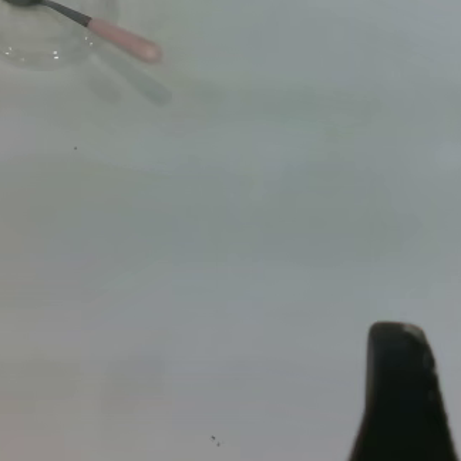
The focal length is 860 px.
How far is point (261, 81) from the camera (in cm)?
53.2
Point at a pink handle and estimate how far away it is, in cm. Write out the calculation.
Pixel: (123, 39)
Opposite edges: (88, 22), (160, 57)
Size in pixels = sqrt((160 - 88)^2 + (57 - 22)^2) = 80 px
Physical size: about 5.2 cm
Distance = focal length * physical size / size in pixels = 860 * 5.2 / 80 = 55.9 cm
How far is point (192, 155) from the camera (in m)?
0.506
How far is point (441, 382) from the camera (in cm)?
45.1
